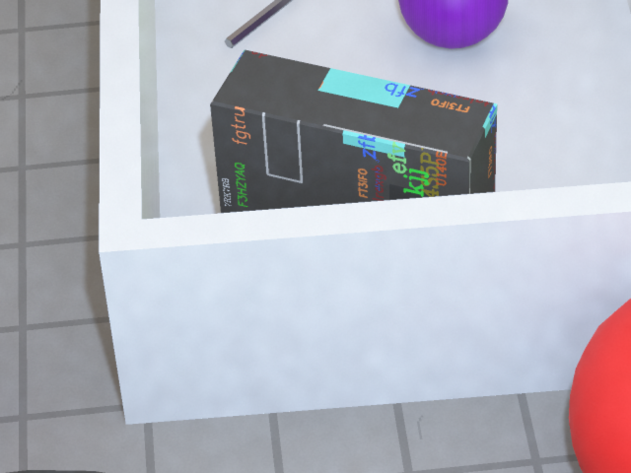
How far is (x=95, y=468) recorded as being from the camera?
0.656 m

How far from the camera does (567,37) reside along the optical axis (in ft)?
2.589

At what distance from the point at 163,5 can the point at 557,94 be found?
0.507 ft

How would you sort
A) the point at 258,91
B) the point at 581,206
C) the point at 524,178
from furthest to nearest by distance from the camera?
the point at 524,178 > the point at 258,91 > the point at 581,206

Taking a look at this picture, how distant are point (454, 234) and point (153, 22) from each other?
0.210 m

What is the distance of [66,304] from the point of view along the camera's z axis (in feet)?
2.318

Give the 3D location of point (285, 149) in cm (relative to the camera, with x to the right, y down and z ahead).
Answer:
(-0.9, -2.7, 66.4)

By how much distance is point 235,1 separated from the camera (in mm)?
812

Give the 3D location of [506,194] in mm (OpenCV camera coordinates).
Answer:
(55, -12, 626)

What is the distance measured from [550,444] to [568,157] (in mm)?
127

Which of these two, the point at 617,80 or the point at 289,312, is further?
the point at 617,80

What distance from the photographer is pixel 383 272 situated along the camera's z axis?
63.0 centimetres

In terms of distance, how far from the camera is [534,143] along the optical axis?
74.9 centimetres

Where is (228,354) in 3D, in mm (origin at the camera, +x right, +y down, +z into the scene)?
(-26, 35, 649)

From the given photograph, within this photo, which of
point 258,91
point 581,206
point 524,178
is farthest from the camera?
point 524,178

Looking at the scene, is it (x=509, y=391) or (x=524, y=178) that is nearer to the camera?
(x=509, y=391)

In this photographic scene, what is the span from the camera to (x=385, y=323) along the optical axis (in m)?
0.645

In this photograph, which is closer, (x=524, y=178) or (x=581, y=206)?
(x=581, y=206)

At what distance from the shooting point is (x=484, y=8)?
0.763m

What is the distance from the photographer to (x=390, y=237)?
0.620 m

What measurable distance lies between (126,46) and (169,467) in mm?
133
